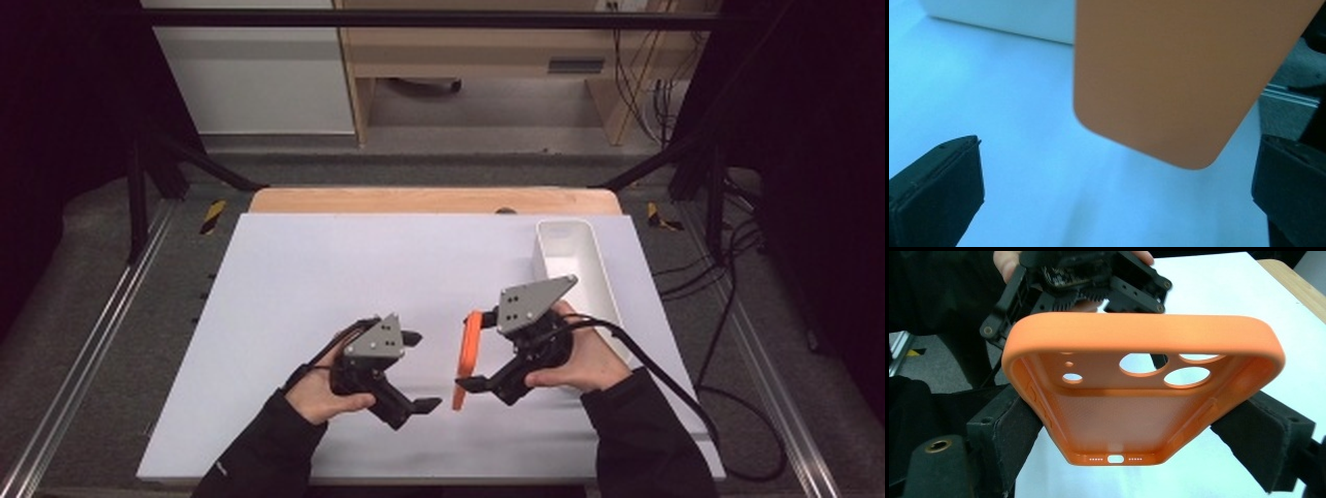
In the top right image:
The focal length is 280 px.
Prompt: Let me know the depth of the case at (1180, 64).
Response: roughly 11 cm

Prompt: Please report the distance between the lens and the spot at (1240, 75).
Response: roughly 10 cm

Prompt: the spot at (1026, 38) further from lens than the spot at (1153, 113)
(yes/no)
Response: yes

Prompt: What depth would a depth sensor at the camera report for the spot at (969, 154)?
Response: roughly 8 cm

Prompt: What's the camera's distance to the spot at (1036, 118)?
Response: roughly 24 cm

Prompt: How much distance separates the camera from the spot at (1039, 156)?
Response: roughly 22 cm

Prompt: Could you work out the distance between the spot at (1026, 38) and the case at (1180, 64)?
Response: roughly 25 cm

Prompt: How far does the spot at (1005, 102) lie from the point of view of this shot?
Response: roughly 25 cm

